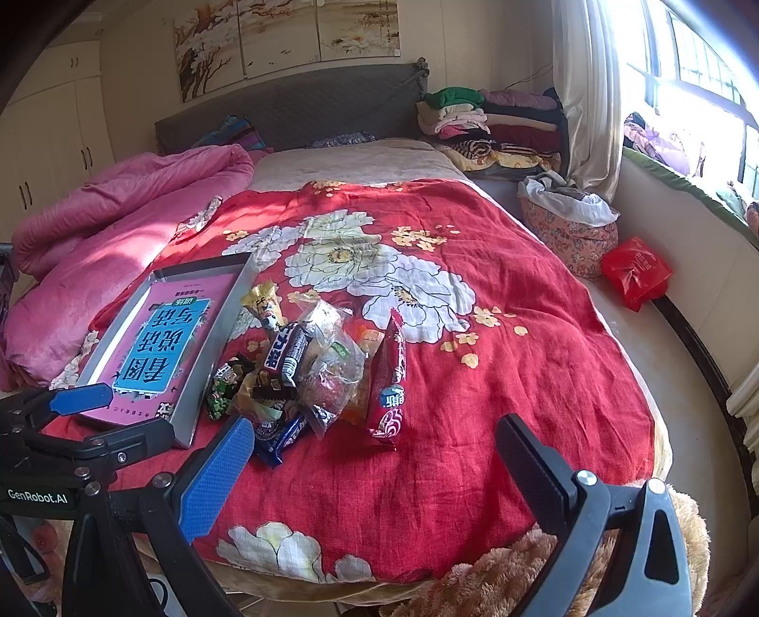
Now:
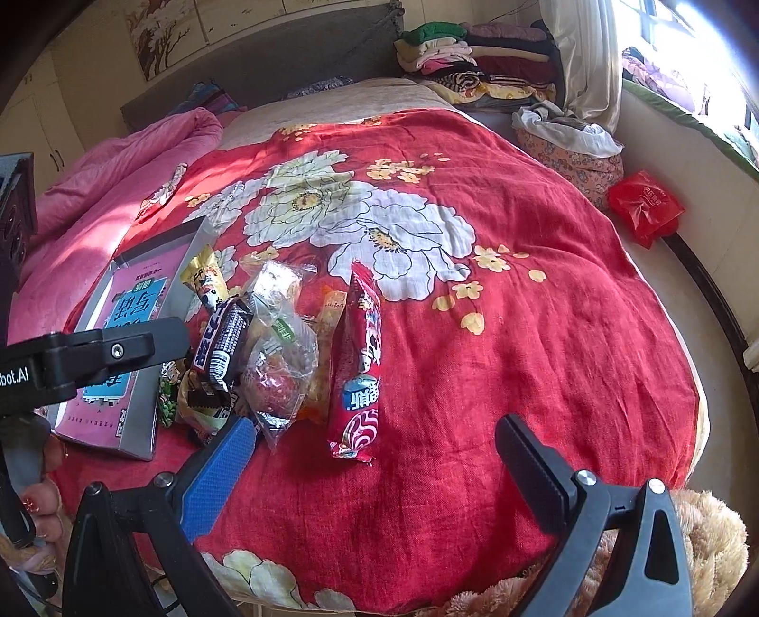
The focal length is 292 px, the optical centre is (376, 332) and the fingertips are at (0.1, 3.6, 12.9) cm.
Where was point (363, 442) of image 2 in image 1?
[392, 431]
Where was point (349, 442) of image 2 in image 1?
[383, 428]
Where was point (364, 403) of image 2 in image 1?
[395, 403]
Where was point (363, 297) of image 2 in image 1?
[397, 333]
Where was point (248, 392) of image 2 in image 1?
[309, 391]
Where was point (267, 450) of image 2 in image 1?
[311, 438]
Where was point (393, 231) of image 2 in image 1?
[413, 290]
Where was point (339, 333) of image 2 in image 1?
[377, 358]
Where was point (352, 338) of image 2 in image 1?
[388, 361]
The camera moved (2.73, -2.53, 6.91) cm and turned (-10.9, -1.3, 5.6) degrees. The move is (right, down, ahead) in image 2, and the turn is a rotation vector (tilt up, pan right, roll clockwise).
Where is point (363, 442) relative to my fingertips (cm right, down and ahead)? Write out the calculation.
In image 1: (392, 431)
Lens distortion: small
With the camera's turn undone = (392, 431) rotated by (10.9, 1.3, -5.6) degrees = (404, 370)
Parallax in y = 370 - 442 = -72 px
Pixels from centre = 370 - 332 = 38 px
Depth = (focal length * move down - pixels from centre * move ahead) / parallax = (292 * (-2.53) - 38 * 6.91) / (-72) = (-738.76 - 262.58) / (-72) = -1001.34 / (-72) = 13.9 cm
Right of the camera: about -0.6 cm
Down from the camera: about 5.5 cm
Offset = (right, down, depth) - fingertips = (-0.6, 5.5, 13.9) - (0.1, 3.6, 12.9) = (-0.7, 1.9, 1.0) cm
Would closing now pinch that exact spot? no
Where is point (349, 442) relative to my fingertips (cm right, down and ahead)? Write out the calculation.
In image 1: (383, 428)
Lens distortion: small
With the camera's turn undone = (383, 428) rotated by (10.9, 1.3, -5.6) degrees = (396, 368)
Parallax in y = 368 - 442 = -74 px
Pixels from centre = 368 - 332 = 36 px
Depth = (focal length * move down - pixels from centre * move ahead) / parallax = (292 * (-2.53) - 36 * 6.91) / (-74) = (-738.76 - 248.76) / (-74) = -987.52 / (-74) = 13.3 cm
Right of the camera: about -1.3 cm
Down from the camera: about 5.4 cm
Offset = (right, down, depth) - fingertips = (-1.3, 5.4, 13.3) - (0.1, 3.6, 12.9) = (-1.4, 1.8, 0.4) cm
Would closing now pinch that exact spot? maybe
